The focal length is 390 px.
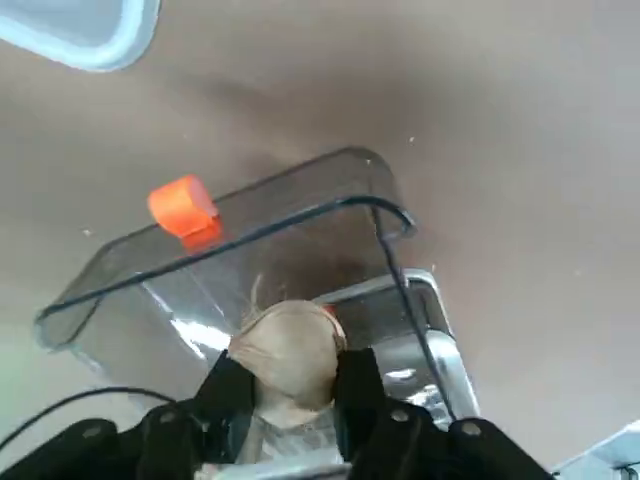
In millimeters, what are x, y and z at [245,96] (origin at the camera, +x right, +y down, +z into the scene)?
(-35, -67, 175)

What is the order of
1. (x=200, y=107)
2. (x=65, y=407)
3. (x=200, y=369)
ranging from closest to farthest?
(x=200, y=107), (x=200, y=369), (x=65, y=407)

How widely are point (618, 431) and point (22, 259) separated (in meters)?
0.48

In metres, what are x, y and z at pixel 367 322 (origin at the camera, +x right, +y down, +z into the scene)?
(0.025, 0.044, 0.216)

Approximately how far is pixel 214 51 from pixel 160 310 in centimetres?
17.0

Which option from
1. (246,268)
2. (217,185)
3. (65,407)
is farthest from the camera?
(65,407)

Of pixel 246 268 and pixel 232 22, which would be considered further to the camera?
pixel 246 268

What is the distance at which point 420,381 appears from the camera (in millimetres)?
182

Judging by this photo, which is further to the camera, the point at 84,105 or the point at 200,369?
the point at 200,369

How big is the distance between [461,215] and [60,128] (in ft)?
0.68

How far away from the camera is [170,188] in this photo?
11.6cm

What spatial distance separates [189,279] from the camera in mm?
241

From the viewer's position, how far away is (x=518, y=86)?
171 millimetres

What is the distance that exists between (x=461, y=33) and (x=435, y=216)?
0.09m

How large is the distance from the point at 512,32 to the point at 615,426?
351 mm

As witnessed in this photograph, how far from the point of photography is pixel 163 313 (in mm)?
259

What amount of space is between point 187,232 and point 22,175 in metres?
0.14

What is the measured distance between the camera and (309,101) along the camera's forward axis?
6.93 inches

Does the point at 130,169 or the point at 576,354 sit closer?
the point at 130,169

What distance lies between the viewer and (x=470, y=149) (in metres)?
0.19

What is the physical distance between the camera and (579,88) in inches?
6.71

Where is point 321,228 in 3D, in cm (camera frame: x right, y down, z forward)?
(-0.1, -0.9, 21.7)

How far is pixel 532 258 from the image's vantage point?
22.7cm
